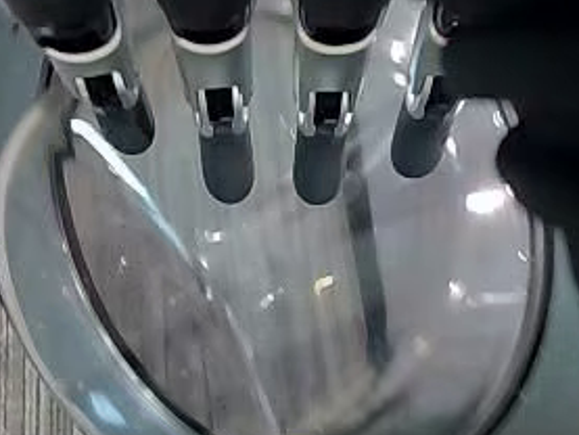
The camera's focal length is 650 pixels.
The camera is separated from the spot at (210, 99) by 15.4 cm.
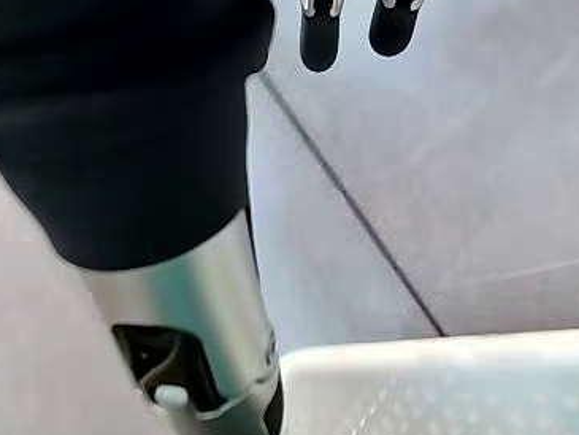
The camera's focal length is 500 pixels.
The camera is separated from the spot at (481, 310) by 53.6 cm.
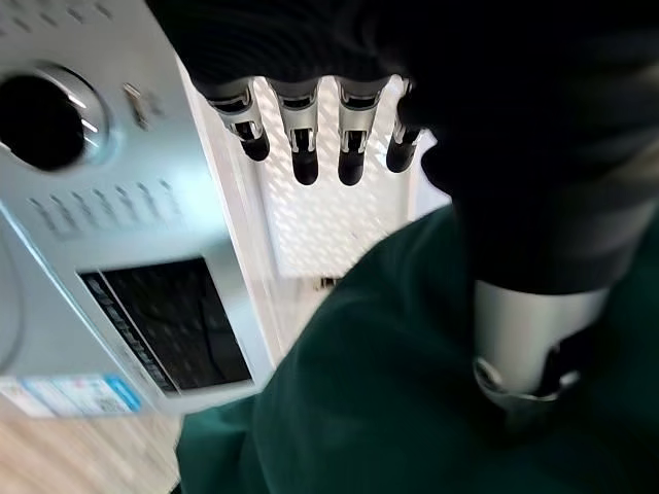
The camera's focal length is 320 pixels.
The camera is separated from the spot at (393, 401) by 9.8 cm.
